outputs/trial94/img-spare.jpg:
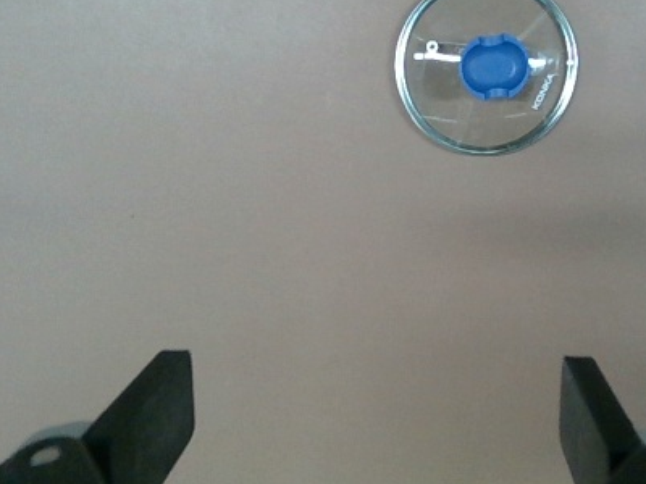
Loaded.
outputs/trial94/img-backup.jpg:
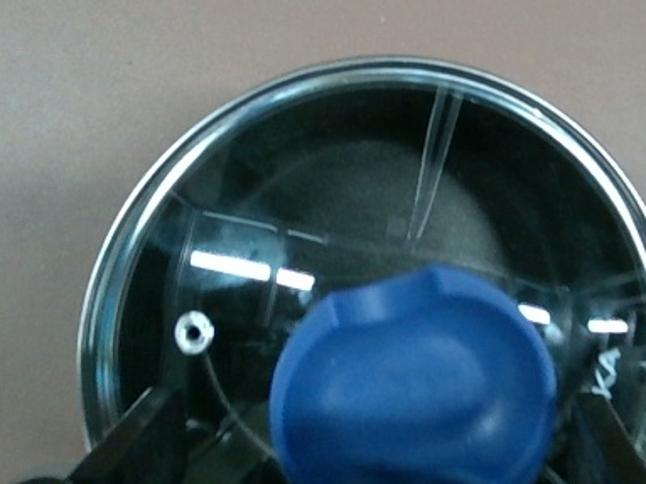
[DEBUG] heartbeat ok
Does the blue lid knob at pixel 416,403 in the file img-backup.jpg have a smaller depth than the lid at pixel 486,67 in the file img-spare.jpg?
Yep.
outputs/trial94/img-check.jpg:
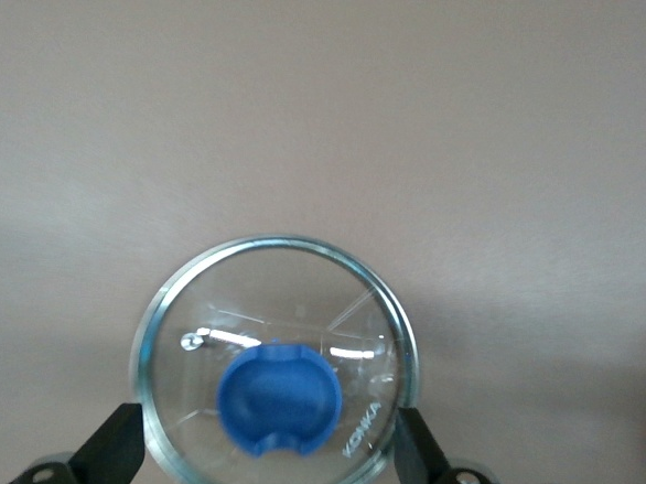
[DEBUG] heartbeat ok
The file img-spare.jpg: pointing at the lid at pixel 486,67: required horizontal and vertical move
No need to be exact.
Right 71 mm and up 106 mm.
